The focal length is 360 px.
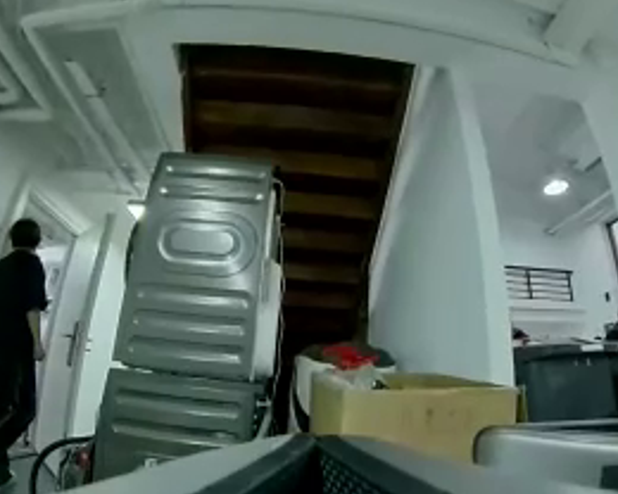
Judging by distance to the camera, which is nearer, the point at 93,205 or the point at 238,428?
the point at 238,428

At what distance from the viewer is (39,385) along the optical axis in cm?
242.5

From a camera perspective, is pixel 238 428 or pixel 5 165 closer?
pixel 238 428

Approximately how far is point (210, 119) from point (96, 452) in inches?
65.85

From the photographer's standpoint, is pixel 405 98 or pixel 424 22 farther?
pixel 405 98

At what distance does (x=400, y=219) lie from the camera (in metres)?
2.292

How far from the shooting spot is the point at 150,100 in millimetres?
1922

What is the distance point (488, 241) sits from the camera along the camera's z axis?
1.271 m

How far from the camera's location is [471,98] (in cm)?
155.1

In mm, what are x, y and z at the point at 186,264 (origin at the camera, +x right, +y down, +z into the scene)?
(-418, 59, 1186)

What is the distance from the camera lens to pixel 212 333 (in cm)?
111.6

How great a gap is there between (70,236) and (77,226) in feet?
0.394

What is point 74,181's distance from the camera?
269.1 centimetres

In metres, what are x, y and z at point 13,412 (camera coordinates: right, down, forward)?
(-1.691, 0.927, 1.585)

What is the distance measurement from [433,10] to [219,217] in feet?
4.470

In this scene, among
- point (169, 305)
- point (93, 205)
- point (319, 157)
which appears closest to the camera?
point (169, 305)

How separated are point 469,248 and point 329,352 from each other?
26.77 inches

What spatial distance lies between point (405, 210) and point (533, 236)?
5803 millimetres

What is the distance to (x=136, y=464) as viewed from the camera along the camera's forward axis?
0.940 m

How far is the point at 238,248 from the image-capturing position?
1.228 metres

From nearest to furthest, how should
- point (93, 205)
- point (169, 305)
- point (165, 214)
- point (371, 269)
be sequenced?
point (169, 305) < point (165, 214) < point (371, 269) < point (93, 205)

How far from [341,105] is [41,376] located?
3063mm

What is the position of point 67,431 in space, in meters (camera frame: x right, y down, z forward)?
(-1.573, 1.186, 1.909)
